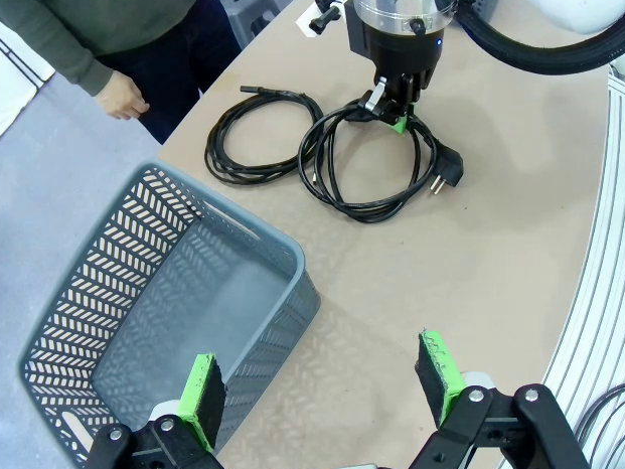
Q: i need the depth for the spot at (71,356)
Answer in inches.
A: 14.5 inches
Q: Of the spot at (430,287) and the spot at (285,211), which is a longer way from the camera?
A: the spot at (285,211)
Q: In terms of distance from the camera, does the spot at (320,406) exceed the held coil at (369,172)? Write 1 for yes and 0 for no.
A: 0
Q: the camera and the spot at (486,167) more than 12 inches apart? Write 1 for yes and 0 for no.
A: 1
Q: Could you estimate how far the spot at (53,388) is from the camera? Answer in inches.
A: 12.9 inches
Q: Tell me how far into the scene the spot at (276,29) sits, measured from the camera. Answer in inches.
A: 23.1 inches
Q: Estimate the real-world distance between the held coil at (369,172) and the spot at (320,406). Answer in inches.
A: 10.8 inches
